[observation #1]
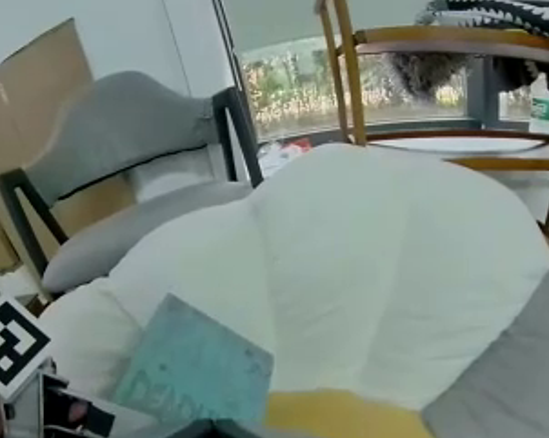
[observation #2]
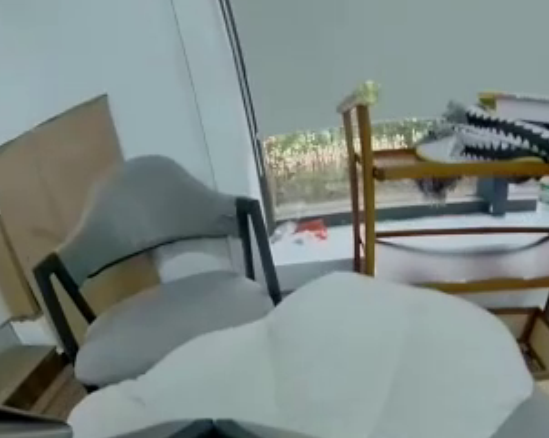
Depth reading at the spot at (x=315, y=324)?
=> 16.9 in
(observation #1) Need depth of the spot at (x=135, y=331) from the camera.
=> 12.6 in
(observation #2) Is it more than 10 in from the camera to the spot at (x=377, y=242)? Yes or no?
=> yes
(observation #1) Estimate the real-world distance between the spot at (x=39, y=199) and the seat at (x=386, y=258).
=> 27.5 in
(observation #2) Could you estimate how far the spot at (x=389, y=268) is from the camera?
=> 25.5 in
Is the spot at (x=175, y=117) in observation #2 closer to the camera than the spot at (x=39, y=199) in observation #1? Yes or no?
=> no
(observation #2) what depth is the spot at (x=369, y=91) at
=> 15.9 in
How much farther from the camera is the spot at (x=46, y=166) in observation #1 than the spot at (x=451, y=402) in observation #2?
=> 7.3 in
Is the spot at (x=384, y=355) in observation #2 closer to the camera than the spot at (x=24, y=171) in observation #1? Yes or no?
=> yes
